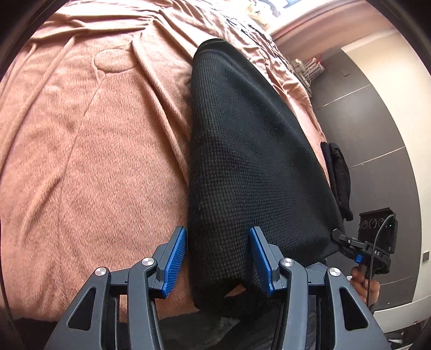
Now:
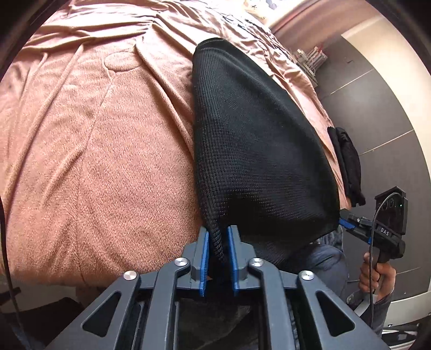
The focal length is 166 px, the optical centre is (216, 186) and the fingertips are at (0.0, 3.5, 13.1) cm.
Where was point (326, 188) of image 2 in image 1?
[322, 208]
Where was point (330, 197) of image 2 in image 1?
[325, 216]
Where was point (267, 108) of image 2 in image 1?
[266, 121]
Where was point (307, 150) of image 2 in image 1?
[304, 168]
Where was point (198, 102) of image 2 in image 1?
[196, 114]
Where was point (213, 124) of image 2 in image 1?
[210, 143]
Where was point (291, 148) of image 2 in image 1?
[289, 166]
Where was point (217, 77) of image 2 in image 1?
[218, 84]
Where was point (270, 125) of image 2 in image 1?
[269, 140]
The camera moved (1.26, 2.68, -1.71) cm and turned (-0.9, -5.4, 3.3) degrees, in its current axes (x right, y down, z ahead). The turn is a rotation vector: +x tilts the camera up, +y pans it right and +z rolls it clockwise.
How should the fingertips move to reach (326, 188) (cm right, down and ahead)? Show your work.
Same point in image 1: (322, 208)
Lens distortion: large, but it has little effect on this depth
With the camera's turn undone = (322, 208) rotated by (0.9, 5.4, -3.3) degrees = (346, 200)
Disparity in x = 346 - 326 = 20 px
Pixels from centre = 346 - 216 = 130 px
Depth = (focal length · move right - pixels from centre · move ahead) / disparity = (166 · 1.26 - 130 · (-1.71)) / 20 = (209.16 - (-222.3)) / 20 = 431.46 / 20 = 21.6 cm
Right of the camera ≈ 17.1 cm
Down from the camera ≈ 0.3 cm
Offset = (right, down, depth) - fingertips = (17.1, 0.3, 21.6) - (0.0, 3.5, 13.1) = (17.1, -3.2, 8.5) cm
Would the fingertips close on that exact spot? no
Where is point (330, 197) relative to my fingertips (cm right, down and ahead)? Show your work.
Same point in image 1: (325, 216)
Lens distortion: large, but it has little effect on this depth
With the camera's turn undone = (325, 216) rotated by (0.9, 5.4, -3.3) degrees = (350, 208)
Disparity in x = 350 - 330 = 20 px
Pixels from centre = 350 - 216 = 134 px
Depth = (focal length · move right - pixels from centre · move ahead) / disparity = (166 · 1.26 - 134 · (-1.71)) / 20 = (209.16 - (-229.14)) / 20 = 438.3 / 20 = 21.9 cm
Right of the camera ≈ 18.2 cm
Down from the camera ≈ 1.8 cm
Offset = (right, down, depth) - fingertips = (18.2, 1.8, 21.9) - (0.0, 3.5, 13.1) = (18.2, -1.7, 8.8) cm
Would the fingertips close on that exact spot? no
